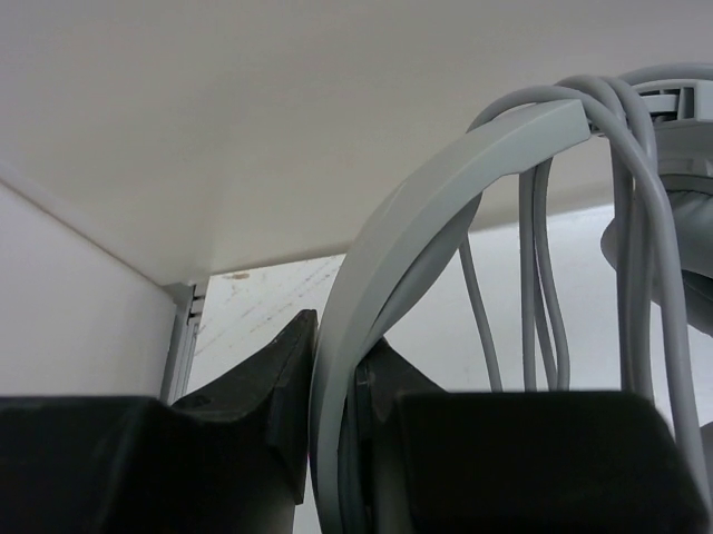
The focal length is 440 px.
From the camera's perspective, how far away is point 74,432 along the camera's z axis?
0.032 metres

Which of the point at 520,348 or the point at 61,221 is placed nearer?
the point at 520,348

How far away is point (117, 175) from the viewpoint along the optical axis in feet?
1.581

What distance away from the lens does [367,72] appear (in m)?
0.370

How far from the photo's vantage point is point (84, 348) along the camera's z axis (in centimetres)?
56.8

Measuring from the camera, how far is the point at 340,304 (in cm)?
10.4

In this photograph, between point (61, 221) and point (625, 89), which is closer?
point (625, 89)

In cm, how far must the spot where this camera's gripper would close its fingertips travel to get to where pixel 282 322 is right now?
44.8

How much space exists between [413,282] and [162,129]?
0.408 m

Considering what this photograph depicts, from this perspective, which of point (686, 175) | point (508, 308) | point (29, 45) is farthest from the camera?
point (508, 308)

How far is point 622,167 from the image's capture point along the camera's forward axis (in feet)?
0.329

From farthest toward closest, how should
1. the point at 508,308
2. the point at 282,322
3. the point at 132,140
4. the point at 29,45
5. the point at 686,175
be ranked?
1. the point at 282,322
2. the point at 508,308
3. the point at 132,140
4. the point at 29,45
5. the point at 686,175

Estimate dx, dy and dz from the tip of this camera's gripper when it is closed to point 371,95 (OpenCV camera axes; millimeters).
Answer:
(17, -176, 240)

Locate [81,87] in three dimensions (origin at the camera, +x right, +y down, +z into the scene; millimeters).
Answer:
(-247, -166, 384)

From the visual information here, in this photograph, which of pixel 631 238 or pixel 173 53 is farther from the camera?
pixel 173 53

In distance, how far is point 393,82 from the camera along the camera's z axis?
379 millimetres

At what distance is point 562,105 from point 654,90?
0.041m

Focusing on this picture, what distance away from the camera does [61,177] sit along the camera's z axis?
0.486m

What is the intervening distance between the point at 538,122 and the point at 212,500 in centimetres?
9.2

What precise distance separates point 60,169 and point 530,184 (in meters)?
0.519

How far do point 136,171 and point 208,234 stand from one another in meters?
0.126

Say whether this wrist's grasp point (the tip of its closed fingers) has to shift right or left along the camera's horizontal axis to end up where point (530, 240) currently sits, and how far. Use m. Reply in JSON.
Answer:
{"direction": "right", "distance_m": 0.062}

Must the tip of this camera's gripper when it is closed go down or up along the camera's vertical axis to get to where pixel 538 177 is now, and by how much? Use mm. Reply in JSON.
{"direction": "up", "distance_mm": 46}

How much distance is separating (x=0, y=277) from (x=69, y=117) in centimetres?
21.3

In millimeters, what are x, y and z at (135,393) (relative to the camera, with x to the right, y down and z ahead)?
(-328, 176, 633)

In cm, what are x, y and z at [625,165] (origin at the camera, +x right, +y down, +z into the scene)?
(5.9, -2.4, 9.6)

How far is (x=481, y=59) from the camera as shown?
35.9 cm
